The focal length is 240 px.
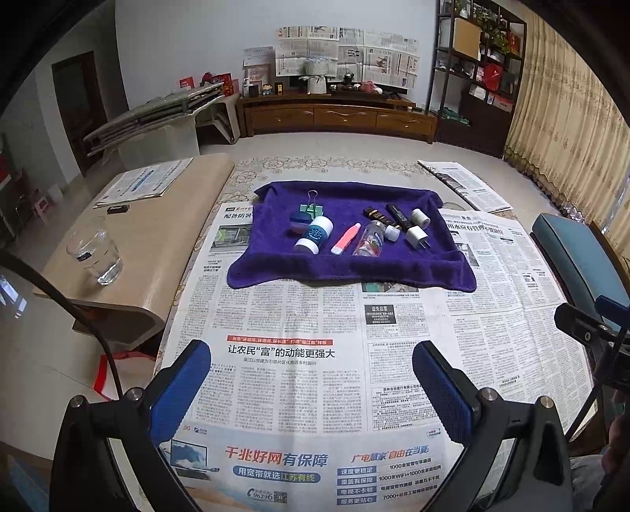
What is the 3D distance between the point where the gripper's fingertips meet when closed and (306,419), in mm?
161

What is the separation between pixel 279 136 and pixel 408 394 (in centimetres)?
216.8

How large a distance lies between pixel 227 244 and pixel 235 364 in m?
0.217

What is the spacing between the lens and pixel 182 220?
1.289 ft

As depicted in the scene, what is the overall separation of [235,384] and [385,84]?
95.02 inches

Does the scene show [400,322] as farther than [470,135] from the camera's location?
No

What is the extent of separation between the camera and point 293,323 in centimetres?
31.0

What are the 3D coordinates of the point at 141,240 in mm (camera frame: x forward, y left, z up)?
(354, 307, 60)

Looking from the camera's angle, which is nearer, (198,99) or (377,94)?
(198,99)

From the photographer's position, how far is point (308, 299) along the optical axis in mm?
333

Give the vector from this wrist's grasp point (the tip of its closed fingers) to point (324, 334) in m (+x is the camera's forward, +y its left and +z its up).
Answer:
(0.170, -0.016, -0.041)

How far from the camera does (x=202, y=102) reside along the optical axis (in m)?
1.099

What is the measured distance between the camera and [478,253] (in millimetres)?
394

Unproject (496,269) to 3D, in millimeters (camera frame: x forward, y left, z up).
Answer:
(366, -354, 9)

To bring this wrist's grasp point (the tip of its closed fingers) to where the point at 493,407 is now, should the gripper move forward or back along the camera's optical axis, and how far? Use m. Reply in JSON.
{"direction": "back", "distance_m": 0.076}

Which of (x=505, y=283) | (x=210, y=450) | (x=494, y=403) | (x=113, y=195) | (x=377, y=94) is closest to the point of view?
(x=494, y=403)

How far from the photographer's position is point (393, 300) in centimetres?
33.0

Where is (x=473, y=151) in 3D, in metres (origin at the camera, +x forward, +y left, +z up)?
(1.982, -1.786, 1.360)

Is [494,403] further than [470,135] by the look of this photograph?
No

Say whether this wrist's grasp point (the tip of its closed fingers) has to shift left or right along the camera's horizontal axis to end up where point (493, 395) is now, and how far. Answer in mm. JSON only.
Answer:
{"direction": "right", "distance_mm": 64}

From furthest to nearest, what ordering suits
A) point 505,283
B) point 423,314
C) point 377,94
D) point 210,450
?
point 377,94 → point 505,283 → point 423,314 → point 210,450

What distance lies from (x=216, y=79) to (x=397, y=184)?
6.958 feet

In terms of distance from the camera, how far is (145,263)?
0.322 meters

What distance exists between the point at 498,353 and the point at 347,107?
2.146 meters

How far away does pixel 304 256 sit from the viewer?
33.3 centimetres

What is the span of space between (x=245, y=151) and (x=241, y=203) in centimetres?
150.2

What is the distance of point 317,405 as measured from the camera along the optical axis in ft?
0.798
